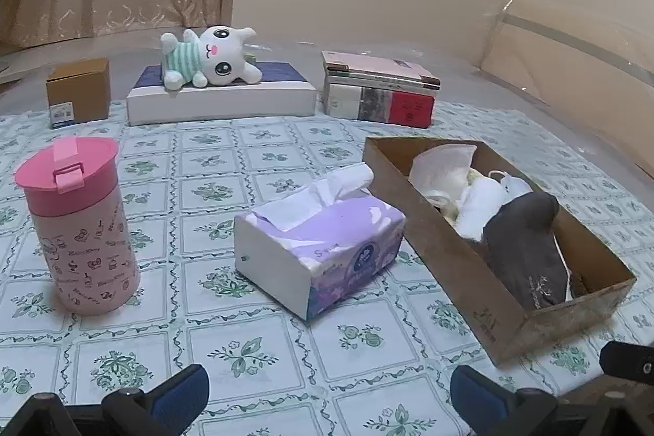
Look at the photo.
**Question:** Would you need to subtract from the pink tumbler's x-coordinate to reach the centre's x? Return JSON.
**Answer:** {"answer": "no"}

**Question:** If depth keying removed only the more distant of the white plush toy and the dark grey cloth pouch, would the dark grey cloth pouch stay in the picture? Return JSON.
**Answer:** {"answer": "yes"}

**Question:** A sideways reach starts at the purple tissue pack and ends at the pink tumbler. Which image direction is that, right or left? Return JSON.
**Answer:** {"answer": "left"}

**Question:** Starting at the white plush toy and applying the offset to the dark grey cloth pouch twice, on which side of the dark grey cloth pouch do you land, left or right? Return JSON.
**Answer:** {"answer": "right"}

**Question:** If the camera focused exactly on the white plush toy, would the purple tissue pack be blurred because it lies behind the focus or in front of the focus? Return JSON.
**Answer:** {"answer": "in front of the focus"}

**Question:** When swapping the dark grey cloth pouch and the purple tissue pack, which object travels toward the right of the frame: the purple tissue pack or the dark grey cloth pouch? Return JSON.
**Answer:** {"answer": "the purple tissue pack"}

